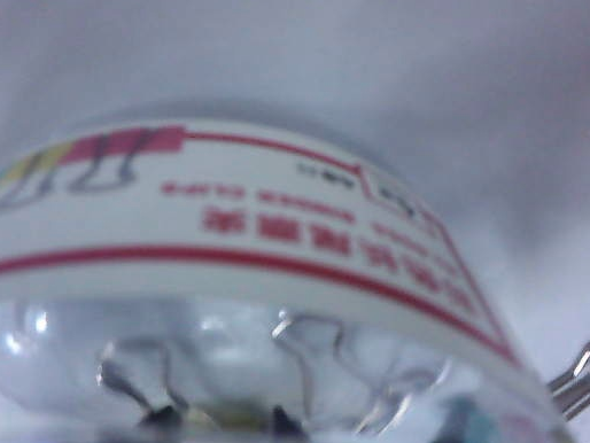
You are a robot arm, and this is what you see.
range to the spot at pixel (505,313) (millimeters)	104
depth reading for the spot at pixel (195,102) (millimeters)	77
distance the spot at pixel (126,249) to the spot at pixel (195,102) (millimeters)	24
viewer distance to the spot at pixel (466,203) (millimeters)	90
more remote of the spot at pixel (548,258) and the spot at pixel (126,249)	spot at pixel (548,258)
